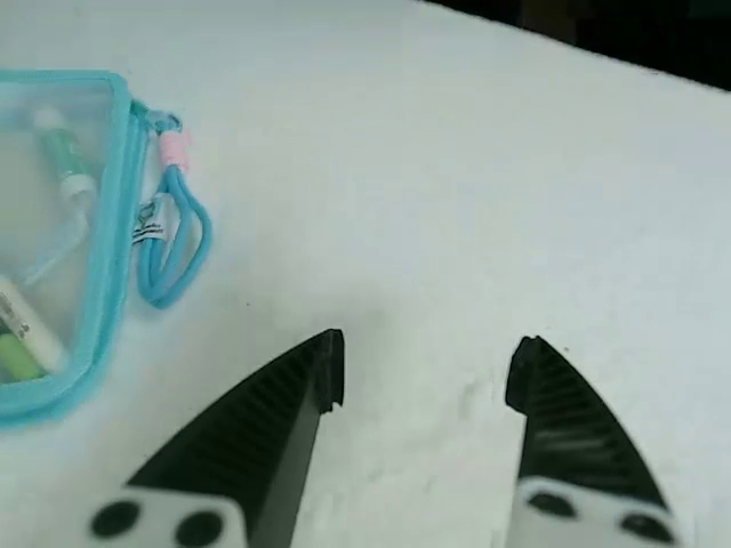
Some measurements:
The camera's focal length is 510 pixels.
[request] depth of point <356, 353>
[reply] Roughly 24.1 centimeters
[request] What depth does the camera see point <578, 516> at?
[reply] Roughly 7.7 centimeters
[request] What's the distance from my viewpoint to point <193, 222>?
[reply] Roughly 28.0 centimeters
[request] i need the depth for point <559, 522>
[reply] Roughly 7.6 centimeters
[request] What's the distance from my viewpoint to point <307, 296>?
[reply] Roughly 25.6 centimeters
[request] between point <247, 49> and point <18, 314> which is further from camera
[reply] Point <247, 49>
